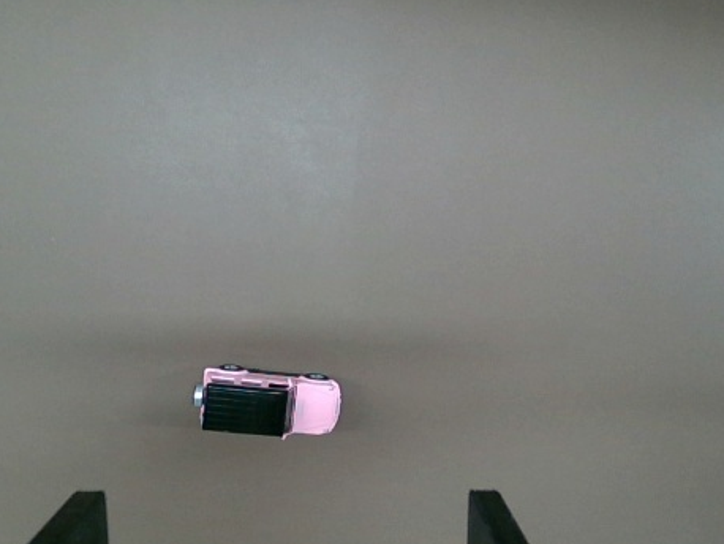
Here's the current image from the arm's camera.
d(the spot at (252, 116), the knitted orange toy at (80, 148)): not in this picture
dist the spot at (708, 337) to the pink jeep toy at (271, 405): 446mm
